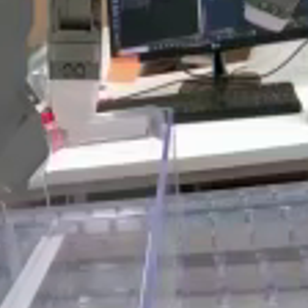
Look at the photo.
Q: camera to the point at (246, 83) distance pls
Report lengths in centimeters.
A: 89.4
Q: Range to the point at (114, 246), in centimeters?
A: 27.9
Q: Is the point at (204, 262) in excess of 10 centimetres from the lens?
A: yes
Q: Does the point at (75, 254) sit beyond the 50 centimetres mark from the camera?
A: no
